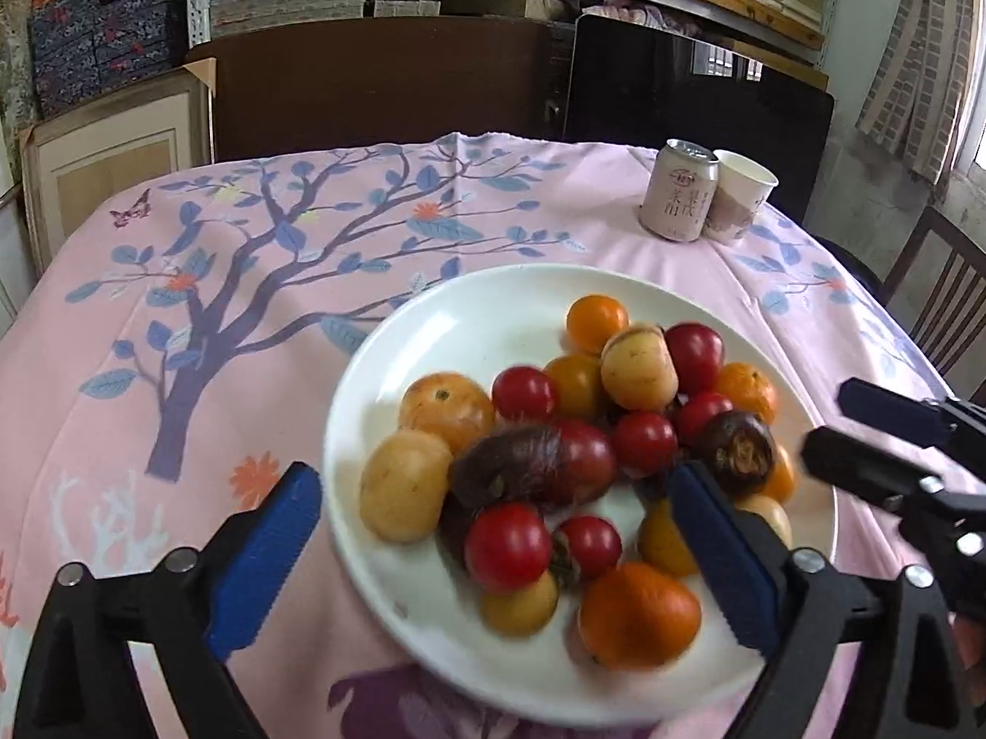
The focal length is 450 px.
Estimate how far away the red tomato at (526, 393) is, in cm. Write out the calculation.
Actual span ≈ 2.9 cm
Edge pixels: (491, 393), (556, 393)
Apparent span = 556 - 491 = 65 px
Distance from the camera = focal length × actual span / apparent span = 450 × 2.9 / 65 = 20.1 cm
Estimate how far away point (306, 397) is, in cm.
23.1
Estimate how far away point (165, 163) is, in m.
0.80
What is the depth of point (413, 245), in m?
0.36
